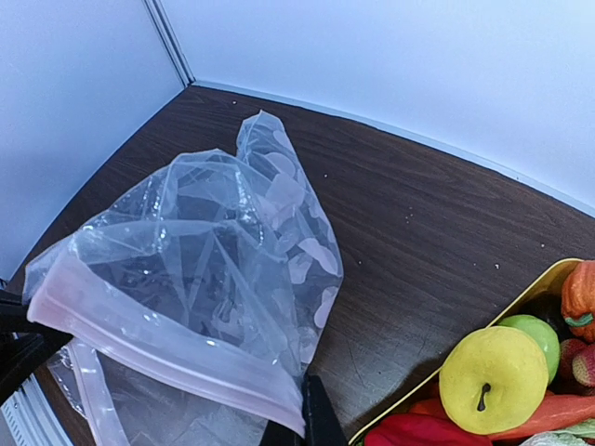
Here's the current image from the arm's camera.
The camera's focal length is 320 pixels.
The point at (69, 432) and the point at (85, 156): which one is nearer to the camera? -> point at (69, 432)
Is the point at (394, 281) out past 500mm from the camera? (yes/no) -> No
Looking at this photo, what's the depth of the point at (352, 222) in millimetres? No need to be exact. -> 423
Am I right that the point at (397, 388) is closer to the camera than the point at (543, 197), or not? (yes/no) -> Yes
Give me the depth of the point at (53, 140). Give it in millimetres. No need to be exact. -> 533
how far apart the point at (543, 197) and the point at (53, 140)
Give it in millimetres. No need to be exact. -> 945
